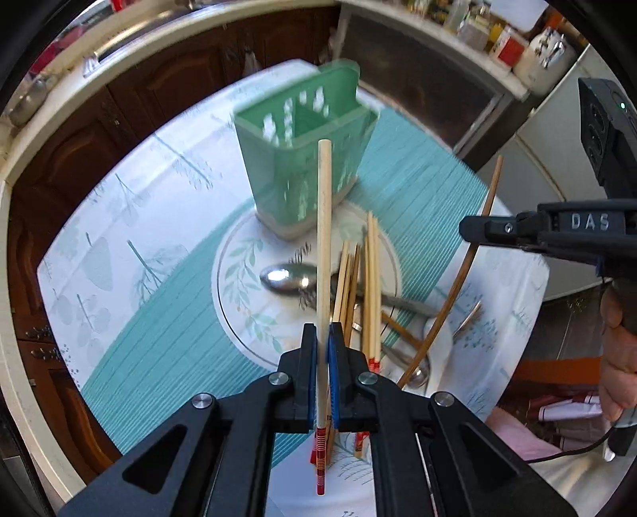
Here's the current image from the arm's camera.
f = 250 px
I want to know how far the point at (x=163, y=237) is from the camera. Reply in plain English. From the viewpoint of this photo, the point at (x=163, y=237) is 26.4 centimeters away.
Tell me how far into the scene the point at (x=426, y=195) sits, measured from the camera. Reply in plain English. The distance between the lens and the point at (x=426, y=195) is 31.5 centimeters.
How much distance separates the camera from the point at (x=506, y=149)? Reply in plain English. From where the picture was taken, the point at (x=506, y=149) is about 49.3 centimeters away.
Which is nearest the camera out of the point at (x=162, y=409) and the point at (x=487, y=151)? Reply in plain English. Of the point at (x=162, y=409) and the point at (x=487, y=151), the shallower in depth is the point at (x=162, y=409).
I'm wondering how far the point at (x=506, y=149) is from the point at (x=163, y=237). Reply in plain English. The distance of the point at (x=163, y=237) from the point at (x=506, y=149) is about 84.7 centimeters.
